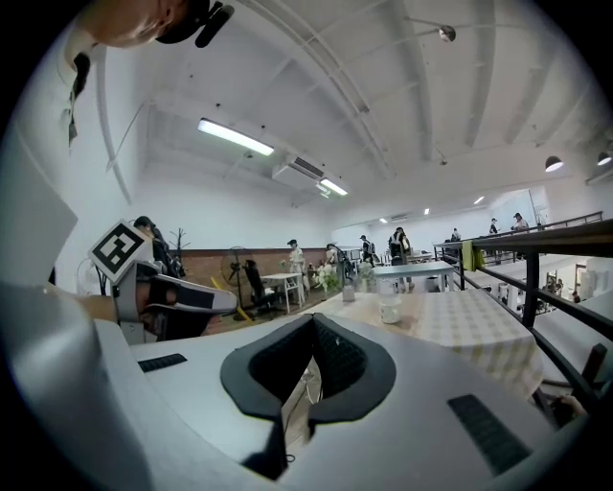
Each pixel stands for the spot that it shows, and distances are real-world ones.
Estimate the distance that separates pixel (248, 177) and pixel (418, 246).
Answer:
5.47 m
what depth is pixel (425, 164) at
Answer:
3.22 m
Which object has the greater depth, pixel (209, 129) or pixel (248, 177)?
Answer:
pixel (248, 177)
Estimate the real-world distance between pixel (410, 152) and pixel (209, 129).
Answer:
4.37 m
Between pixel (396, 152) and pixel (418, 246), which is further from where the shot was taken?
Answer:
pixel (418, 246)
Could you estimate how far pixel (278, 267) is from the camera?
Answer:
3.64 m
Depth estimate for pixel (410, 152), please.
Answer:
2.96 m
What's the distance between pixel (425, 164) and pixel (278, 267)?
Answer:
5.11 m
